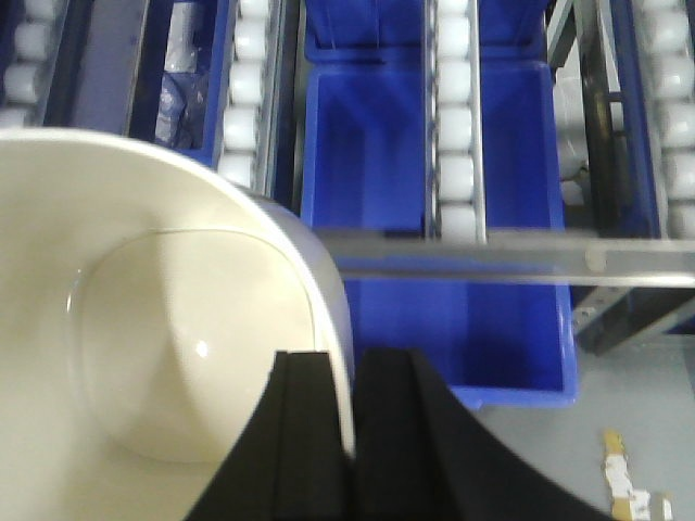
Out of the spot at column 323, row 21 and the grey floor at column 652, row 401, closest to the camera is the spot at column 323, row 21.
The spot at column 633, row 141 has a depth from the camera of 15.1 inches.
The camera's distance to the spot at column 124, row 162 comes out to 5.3 inches.
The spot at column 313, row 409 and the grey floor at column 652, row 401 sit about 42.6 inches from each other.
